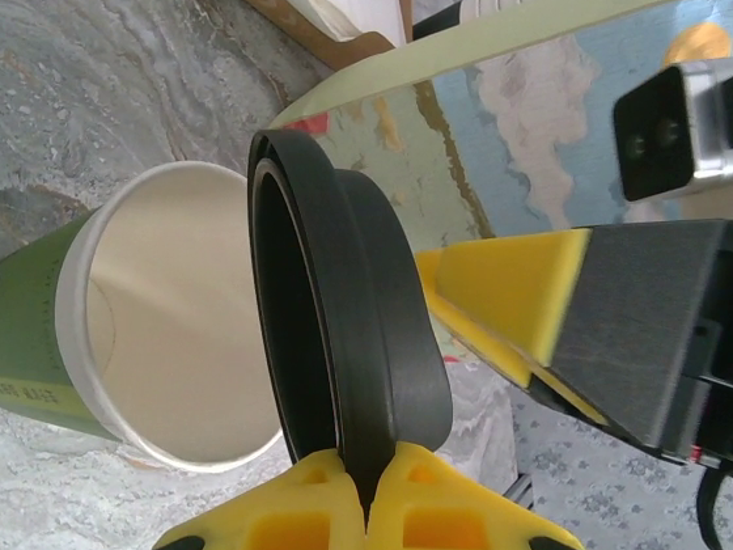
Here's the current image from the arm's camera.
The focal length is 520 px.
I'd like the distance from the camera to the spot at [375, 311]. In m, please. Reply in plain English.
I'd estimate 0.08 metres.

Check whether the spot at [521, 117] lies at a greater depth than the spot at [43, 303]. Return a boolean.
True

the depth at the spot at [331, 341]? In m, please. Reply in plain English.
Estimated at 0.08 metres.

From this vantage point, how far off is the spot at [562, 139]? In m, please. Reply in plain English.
Approximately 0.25 metres.

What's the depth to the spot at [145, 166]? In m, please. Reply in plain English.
Around 0.26 metres.

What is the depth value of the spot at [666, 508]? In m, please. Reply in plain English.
Depth: 0.70 metres.

